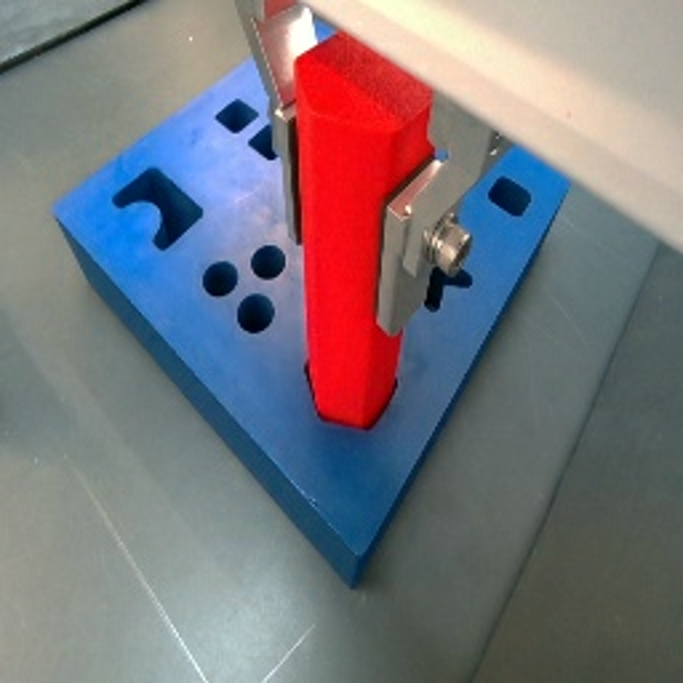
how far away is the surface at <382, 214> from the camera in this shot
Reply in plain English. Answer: The camera is 0.120m from the surface at <382, 214>.
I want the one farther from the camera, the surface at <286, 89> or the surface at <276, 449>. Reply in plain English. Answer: The farther one is the surface at <276, 449>.
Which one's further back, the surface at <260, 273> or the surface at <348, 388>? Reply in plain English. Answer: My answer is the surface at <260, 273>.
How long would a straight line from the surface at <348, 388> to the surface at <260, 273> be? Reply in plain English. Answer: I'd say 0.093m.
